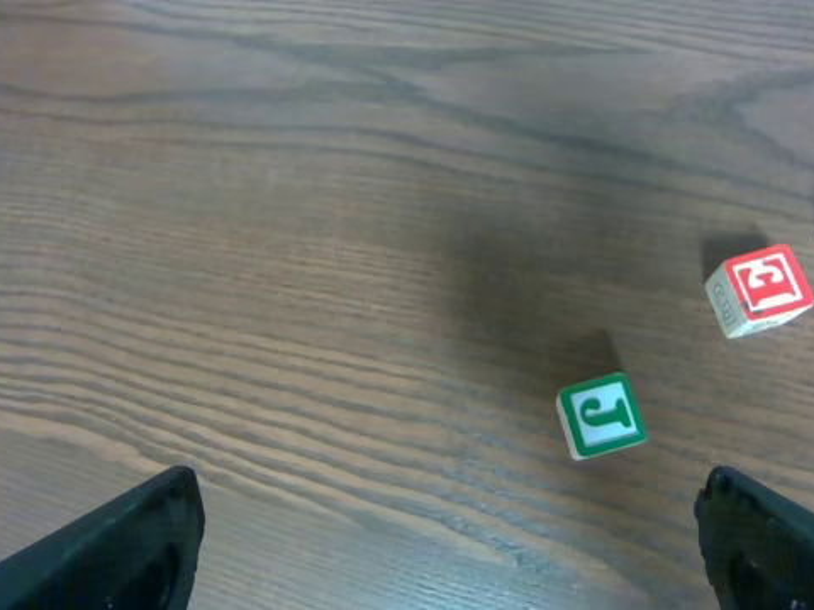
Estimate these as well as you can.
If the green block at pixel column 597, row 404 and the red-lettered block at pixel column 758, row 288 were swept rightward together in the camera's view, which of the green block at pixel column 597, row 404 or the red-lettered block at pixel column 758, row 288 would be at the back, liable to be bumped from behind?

the green block

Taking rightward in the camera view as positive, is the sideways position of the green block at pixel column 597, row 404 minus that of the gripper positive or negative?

positive

